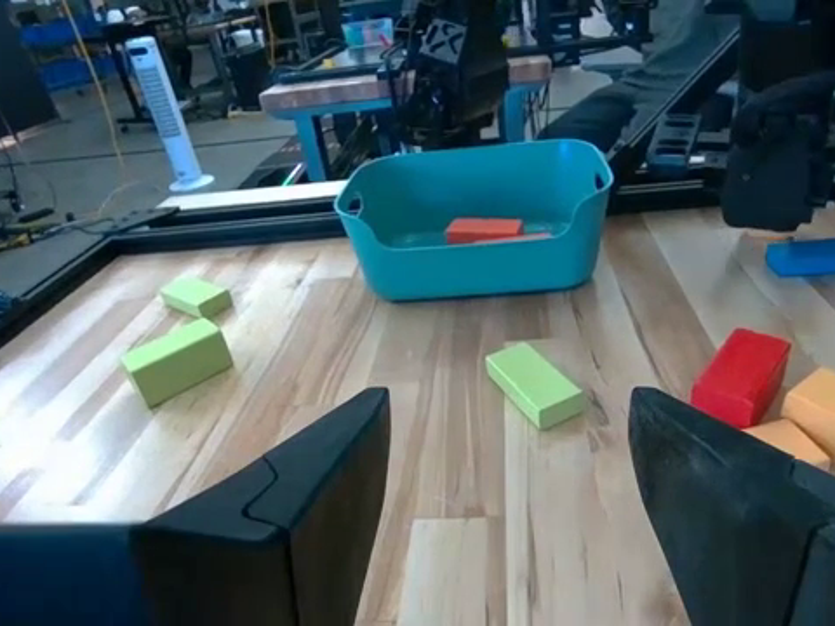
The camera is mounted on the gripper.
Prompt: nearest to the jaws — the teal bin at pixel 472,270 or the painted blocks at pixel 538,383? Answer in a sentence.
Response: Closer one's the painted blocks.

